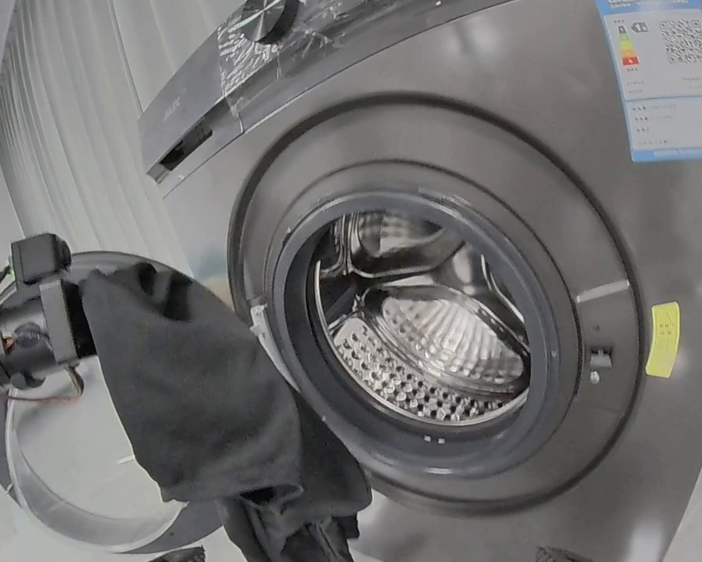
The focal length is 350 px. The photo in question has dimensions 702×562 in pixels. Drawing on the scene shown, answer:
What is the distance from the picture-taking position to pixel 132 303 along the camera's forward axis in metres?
0.185

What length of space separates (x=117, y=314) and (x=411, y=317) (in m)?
0.562

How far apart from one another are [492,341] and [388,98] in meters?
0.467

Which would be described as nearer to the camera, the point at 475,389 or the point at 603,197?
the point at 603,197

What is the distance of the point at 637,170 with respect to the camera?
0.184 meters

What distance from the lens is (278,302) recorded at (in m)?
0.420

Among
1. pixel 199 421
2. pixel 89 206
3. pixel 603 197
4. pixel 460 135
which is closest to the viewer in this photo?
pixel 199 421

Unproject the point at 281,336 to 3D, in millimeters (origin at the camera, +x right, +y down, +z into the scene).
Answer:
(-89, 68, 443)

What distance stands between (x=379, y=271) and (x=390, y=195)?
40.0 centimetres

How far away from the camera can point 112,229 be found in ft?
5.055

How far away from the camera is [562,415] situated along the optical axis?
26.3 centimetres

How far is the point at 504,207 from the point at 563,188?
4.5cm

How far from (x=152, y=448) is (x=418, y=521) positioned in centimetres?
40.5

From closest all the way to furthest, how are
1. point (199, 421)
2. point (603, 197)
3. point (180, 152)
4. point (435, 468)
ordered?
point (199, 421) → point (603, 197) → point (435, 468) → point (180, 152)

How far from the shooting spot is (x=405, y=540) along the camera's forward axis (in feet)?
1.466

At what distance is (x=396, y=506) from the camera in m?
0.428

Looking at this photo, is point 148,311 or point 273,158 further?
point 273,158

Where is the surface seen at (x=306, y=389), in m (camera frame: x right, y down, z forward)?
(-0.061, 0.144, 0.456)

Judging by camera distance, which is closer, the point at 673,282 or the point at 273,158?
the point at 673,282

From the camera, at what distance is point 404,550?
459mm

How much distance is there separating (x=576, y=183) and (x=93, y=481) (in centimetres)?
65.1

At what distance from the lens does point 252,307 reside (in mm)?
463

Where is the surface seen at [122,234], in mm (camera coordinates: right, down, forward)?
(-1037, -258, 1487)
